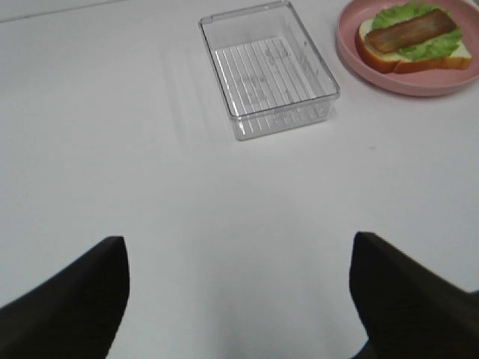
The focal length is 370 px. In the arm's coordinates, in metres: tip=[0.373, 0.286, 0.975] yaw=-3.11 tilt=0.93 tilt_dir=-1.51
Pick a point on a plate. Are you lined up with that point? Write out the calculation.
Plate: at (405, 82)
Going straight down, the gripper lands at: (242, 347)
Offset right in the image ≈ 0.203 m
Offset up in the image ≈ 0.296 m
Image right, in the arm's axes = (cos(yaw), sin(yaw)) = (cos(-3.11), sin(-3.11)) = (-1.000, -0.032)
Image up, in the arm's axes = (-sin(yaw), cos(yaw)) = (0.032, -1.000)
Move = offset right * image right + offset up * image up = 0.203 * (-1.000, -0.032) + 0.296 * (0.032, -1.000) = (-0.194, -0.302) m
Goal = tip + move = (0.373, 0.286) + (-0.194, -0.302) = (0.179, -0.016) m
Distance to move = sqrt((-0.194)^2 + (-0.302)^2) = 0.359 m
Lined up (within 0.02 m)? 0.359 >= 0.02, so no
